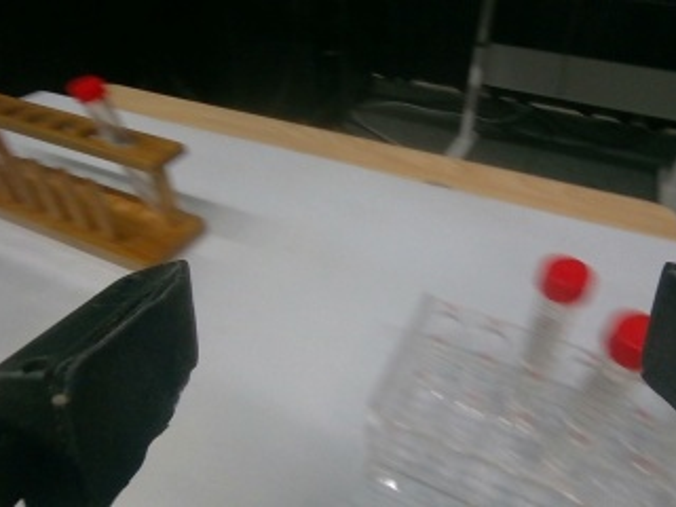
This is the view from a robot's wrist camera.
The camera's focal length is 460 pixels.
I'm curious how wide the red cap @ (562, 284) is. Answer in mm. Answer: 17 millimetres
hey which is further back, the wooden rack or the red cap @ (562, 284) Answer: the wooden rack
